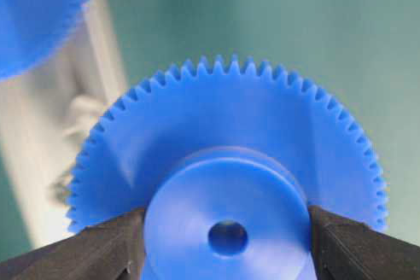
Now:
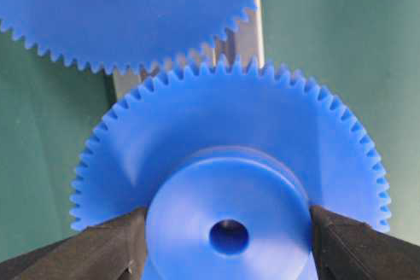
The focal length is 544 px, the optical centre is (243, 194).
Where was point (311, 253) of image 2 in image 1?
moved
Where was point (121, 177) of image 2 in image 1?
moved
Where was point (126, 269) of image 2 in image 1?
on the gripper
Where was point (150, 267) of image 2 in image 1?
moved
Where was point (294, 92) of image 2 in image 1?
moved
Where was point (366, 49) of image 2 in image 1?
[220, 49]
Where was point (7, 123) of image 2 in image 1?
out of view
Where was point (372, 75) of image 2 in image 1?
hidden
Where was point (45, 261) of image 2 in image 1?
on the gripper
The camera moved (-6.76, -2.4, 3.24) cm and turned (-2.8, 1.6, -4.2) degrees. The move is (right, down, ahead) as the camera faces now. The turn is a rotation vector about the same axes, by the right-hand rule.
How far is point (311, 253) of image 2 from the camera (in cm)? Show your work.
Same point in image 1: it moved, so can't triangulate
Depth by eye ≈ 15.0 cm
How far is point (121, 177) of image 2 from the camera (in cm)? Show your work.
Same point in image 1: it moved, so can't triangulate
Depth by eye ≈ 15.2 cm
